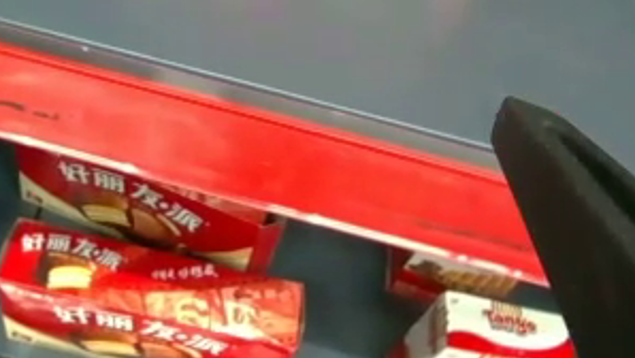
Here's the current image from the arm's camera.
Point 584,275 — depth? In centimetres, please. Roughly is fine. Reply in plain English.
The estimated depth of point 584,275 from the camera is 11 cm.
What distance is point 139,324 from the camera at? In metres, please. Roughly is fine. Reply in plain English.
Point 139,324 lies at roughly 0.54 m from the camera.
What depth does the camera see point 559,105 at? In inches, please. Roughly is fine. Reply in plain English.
The distance between the lens and point 559,105 is 12 in.
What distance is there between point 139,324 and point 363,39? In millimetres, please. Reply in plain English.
Measured in 3D, the distance from point 139,324 to point 363,39 is 328 mm.
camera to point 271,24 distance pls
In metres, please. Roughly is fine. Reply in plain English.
From the lens, point 271,24 is about 0.29 m away.
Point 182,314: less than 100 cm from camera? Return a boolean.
True
